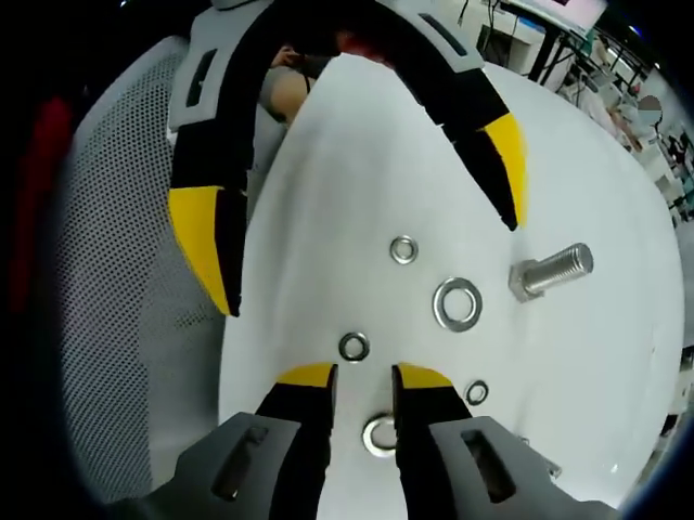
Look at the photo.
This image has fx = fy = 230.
Query: If the image were rotated by 180 degrees, would the small washer seen at [360, 356] lie to the left or right of the large bolt seen at [531, 276]?
Result: right
Query: Suppose the small washer seen at [360, 356] gets packed so it sits right over the large bolt seen at [531, 276]. In the photo, does the small washer seen at [360, 356] move left or right?
Result: right
Query: Scanning upward from the bottom edge of the image, which of the small washer seen at [360, 356] or the large bolt seen at [531, 276] do you hit first?
Result: the small washer
Query: Sweeping a ruler's edge bottom-to-top across the picture, which object does it meet first, the large bolt seen at [531, 276] or the small washer seen at [360, 356]?
Result: the small washer
